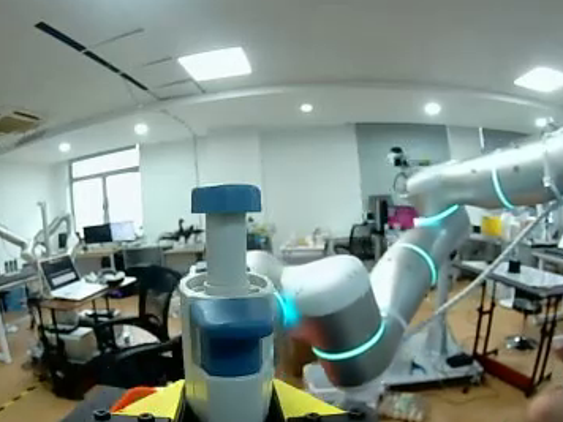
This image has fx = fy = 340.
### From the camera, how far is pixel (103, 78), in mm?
Approximately 2767 millimetres.

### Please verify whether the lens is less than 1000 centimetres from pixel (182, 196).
Yep

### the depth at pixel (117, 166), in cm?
About 542.6 centimetres from the camera.

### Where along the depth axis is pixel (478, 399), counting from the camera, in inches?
About 64.6 inches.

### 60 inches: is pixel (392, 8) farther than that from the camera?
Yep

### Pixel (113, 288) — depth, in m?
Depth: 2.050 metres.

